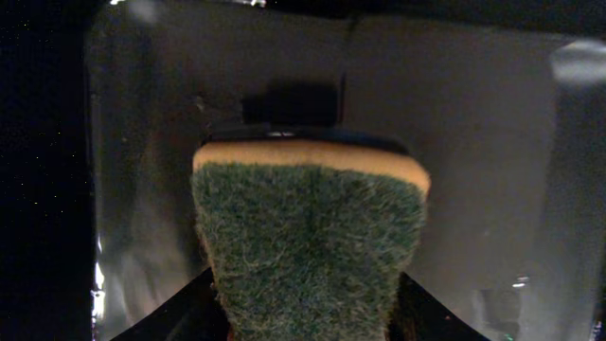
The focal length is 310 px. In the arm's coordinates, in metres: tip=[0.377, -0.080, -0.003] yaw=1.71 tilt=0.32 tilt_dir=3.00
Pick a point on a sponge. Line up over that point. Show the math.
Sponge: at (301, 285)
Where the gripper would land: (302, 279)
Gap right in the picture: about -0.003 m
Gap up in the picture: about 0.009 m
Picture right, in the arm's axes = (cos(yaw), sin(yaw)) = (cos(1.71), sin(1.71)) = (-0.139, 0.990)
Picture up, in the arm's axes = (-sin(yaw), cos(yaw)) = (-0.990, -0.139)
Move = gap right * picture right + gap up * picture up = -0.003 * (-0.139, 0.990) + 0.009 * (-0.990, -0.139) = (-0.008, -0.004) m
Target = tip + move = (0.377, -0.080) + (-0.008, -0.004) = (0.369, -0.084) m
Length of the move = sqrt((-0.008)^2 + (-0.004)^2) = 0.009 m
Already lined up (within 0.02 m)? 0.009 < 0.02, so yes
